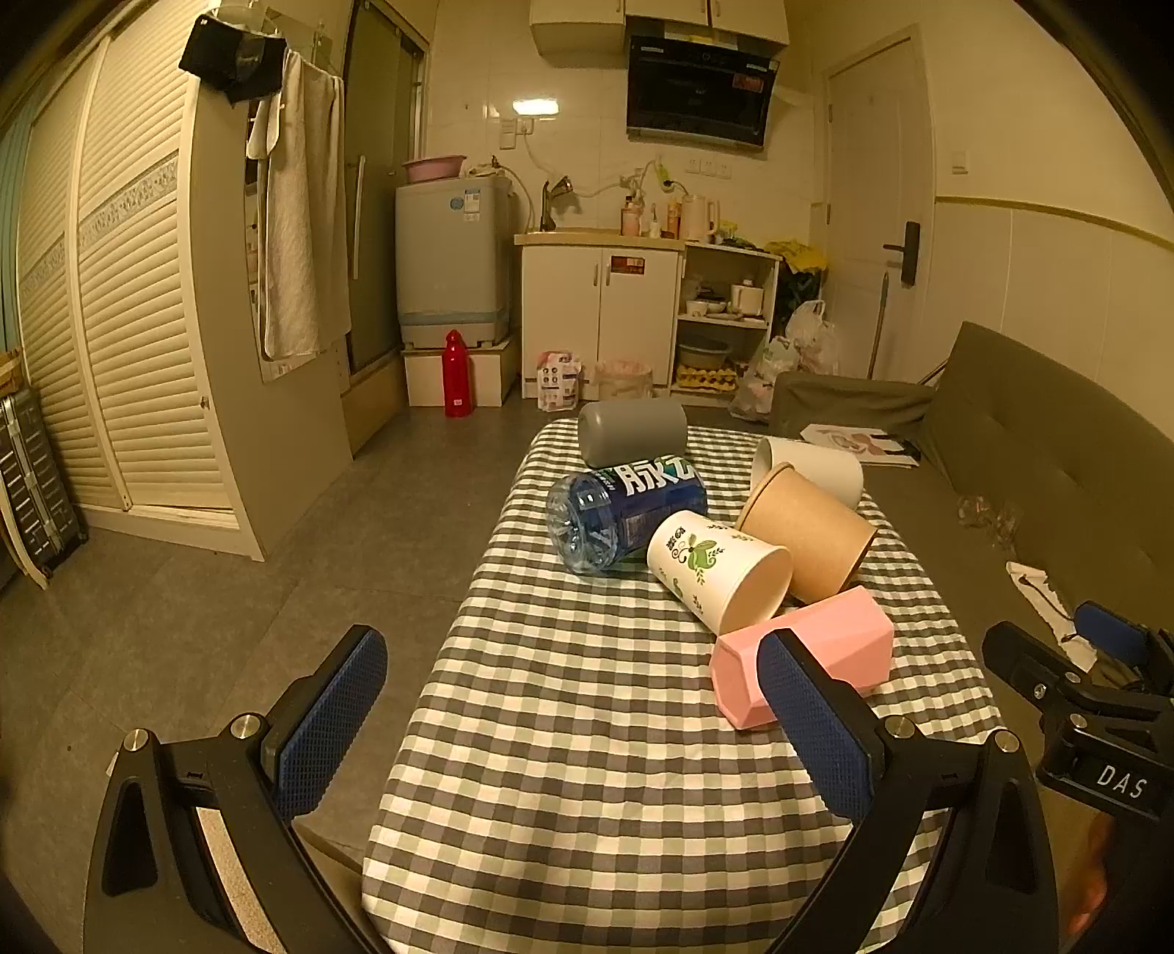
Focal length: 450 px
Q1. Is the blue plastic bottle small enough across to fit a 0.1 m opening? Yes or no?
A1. yes

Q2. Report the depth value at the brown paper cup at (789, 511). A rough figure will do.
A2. approximately 0.28 m

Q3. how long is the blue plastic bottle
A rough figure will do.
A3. approximately 0.12 m

